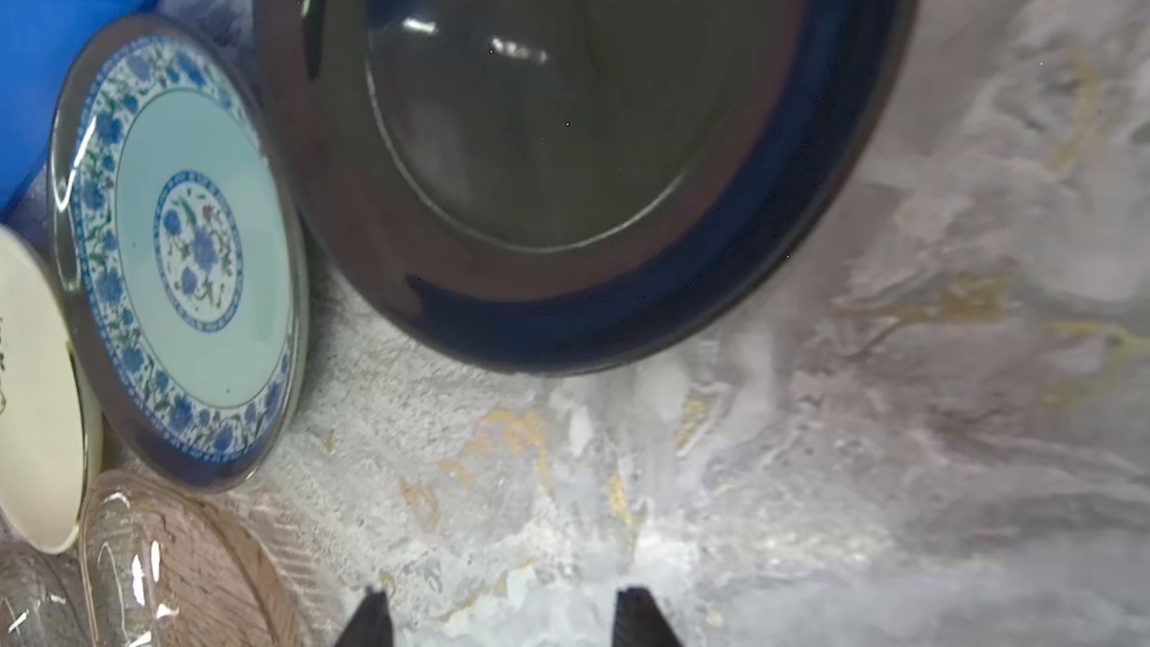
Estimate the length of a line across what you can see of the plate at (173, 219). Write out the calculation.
Physical size ≈ 14.9 cm
Opposite edges: (119, 21), (237, 482)
Size in the image = √((237 - 119)² + (482 - 21)²) = 476 px
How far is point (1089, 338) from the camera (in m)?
0.099
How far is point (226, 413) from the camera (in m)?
0.227
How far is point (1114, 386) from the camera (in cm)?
9.9
